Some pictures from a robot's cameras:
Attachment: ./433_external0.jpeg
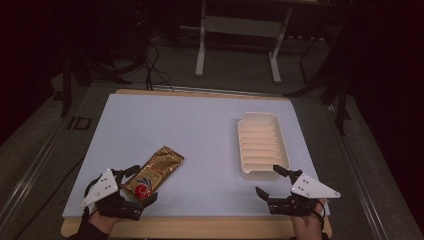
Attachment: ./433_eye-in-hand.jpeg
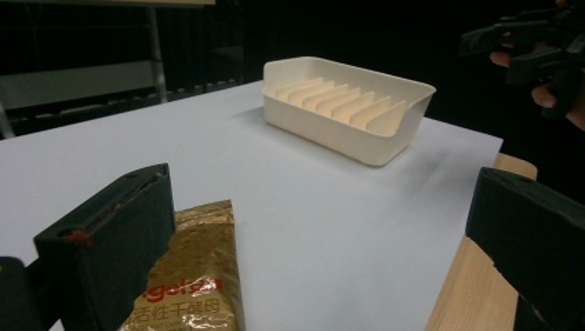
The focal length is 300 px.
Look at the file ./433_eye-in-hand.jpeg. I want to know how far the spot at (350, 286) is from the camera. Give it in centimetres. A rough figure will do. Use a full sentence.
The camera is separated from the spot at (350, 286) by 23 cm.
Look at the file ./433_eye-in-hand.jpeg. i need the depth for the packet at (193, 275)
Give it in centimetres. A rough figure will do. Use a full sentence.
From the lens, the packet at (193, 275) is about 20 cm away.
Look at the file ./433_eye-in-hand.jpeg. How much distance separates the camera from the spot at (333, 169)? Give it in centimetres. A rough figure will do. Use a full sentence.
From the lens, the spot at (333, 169) is about 39 cm away.
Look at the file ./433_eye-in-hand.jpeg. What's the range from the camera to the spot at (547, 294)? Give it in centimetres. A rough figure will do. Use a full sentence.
The depth of the spot at (547, 294) is 6 cm.
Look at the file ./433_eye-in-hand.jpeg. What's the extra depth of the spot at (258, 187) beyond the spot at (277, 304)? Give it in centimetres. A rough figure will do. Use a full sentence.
The depth offset of the spot at (258, 187) relative to the spot at (277, 304) is 12 cm.
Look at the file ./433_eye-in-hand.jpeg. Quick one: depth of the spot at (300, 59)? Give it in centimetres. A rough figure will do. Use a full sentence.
The spot at (300, 59) has a depth from the camera of 52 cm.
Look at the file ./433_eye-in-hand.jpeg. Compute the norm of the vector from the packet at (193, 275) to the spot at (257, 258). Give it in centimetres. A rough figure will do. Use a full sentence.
The distance from the packet at (193, 275) to the spot at (257, 258) is 6 cm.
